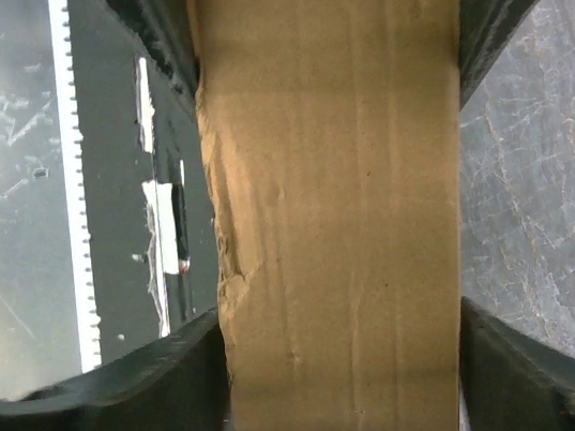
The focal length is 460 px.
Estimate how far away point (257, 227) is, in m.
0.111
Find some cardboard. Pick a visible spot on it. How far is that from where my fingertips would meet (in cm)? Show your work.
Where the fingertips would meet: at (345, 305), depth: about 15.0 cm
Cardboard: at (328, 93), depth: about 10.5 cm
Ahead = object depth - fingertip depth = 10.5 - 15.0 = -4.5 cm
Right of the fingertips: about -0.3 cm
Down from the fingertips: about -5.3 cm
Straight-line distance = sqrt(ahead^2 + right^2 + down^2) = sqrt((-4.5)^2 + (-0.3)^2 + (-5.3)^2) = 7.0 cm
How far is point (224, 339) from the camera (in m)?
0.117
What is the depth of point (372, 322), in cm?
11.8
